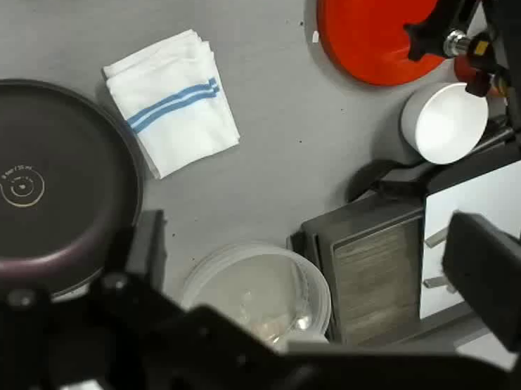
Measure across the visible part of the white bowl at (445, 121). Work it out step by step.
True size ≈ 12.9 cm
Edge pixels: (410, 96), (476, 144)
Apparent size = √((476 - 410)² + (144 - 96)²) = 82 px
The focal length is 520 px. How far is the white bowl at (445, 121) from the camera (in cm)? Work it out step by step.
Distance from the camera = focal length · true size / apparent size = 520 · 12.9 / 82 = 81.8 cm
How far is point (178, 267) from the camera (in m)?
0.819
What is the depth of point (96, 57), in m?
0.667
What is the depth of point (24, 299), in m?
0.103
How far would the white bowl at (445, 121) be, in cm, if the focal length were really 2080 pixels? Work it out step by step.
Distance from the camera = focal length · true size / apparent size = 2080 · 12.9 / 82 = 327.2 cm
